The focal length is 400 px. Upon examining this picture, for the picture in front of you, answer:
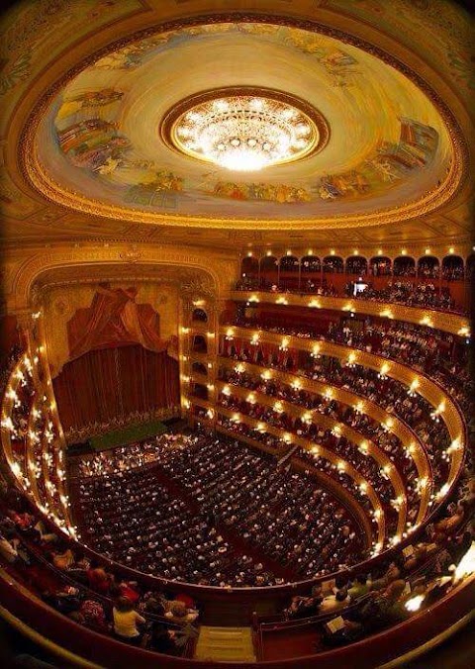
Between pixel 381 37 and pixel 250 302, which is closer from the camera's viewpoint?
pixel 381 37

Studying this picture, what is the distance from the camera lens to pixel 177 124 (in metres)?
9.62

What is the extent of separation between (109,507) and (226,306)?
13170 millimetres

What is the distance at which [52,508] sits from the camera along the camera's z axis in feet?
45.9

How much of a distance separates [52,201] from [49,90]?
5.32 m

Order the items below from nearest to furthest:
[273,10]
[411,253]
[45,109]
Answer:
[273,10] < [45,109] < [411,253]

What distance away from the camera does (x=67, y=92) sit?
24.6 ft

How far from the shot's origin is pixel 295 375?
2202 centimetres

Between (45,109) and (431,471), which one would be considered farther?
(431,471)

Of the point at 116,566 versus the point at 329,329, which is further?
the point at 329,329

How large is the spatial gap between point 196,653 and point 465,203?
11.8m

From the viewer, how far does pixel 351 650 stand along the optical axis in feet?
11.4

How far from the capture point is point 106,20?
5.23 m

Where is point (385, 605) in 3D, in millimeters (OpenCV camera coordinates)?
(1959, 3584, 5332)

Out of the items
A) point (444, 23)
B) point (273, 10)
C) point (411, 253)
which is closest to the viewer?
point (444, 23)

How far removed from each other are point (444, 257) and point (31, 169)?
654 inches

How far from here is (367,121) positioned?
888 centimetres

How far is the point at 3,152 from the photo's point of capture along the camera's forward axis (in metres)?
7.96

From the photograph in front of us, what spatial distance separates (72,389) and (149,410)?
5.32 m

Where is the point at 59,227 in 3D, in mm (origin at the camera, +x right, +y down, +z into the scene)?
(-6528, -3946, 14797)

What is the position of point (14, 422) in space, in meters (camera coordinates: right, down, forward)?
(-8.07, 3.17, 14.55)

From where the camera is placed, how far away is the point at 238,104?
910 centimetres

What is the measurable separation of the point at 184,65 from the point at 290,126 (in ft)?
10.2
